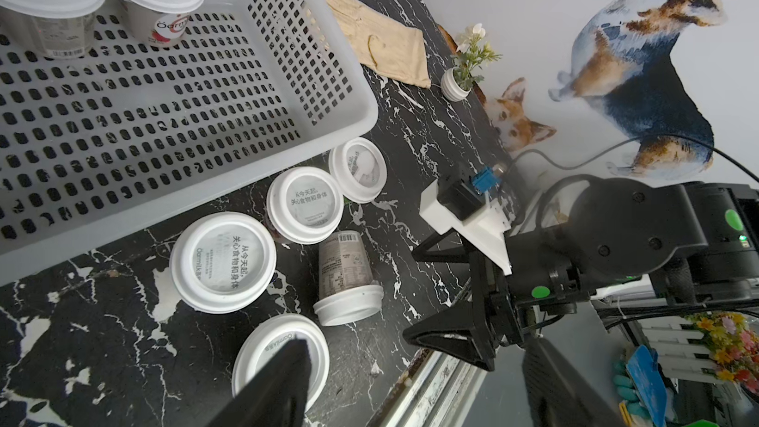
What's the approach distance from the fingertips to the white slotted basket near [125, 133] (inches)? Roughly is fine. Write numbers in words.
Eight inches.
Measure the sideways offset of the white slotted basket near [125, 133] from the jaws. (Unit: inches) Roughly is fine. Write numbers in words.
Ten inches to the left.
